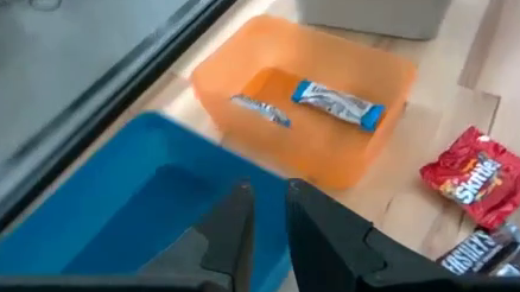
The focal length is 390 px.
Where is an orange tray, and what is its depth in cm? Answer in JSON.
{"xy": [277, 52], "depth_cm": 44.7}
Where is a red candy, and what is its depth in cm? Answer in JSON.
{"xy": [477, 175], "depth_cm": 32.0}
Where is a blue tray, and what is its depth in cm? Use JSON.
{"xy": [153, 181], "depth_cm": 38.3}
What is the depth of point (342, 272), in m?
0.064
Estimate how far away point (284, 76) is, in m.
0.450
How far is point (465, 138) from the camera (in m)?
0.347
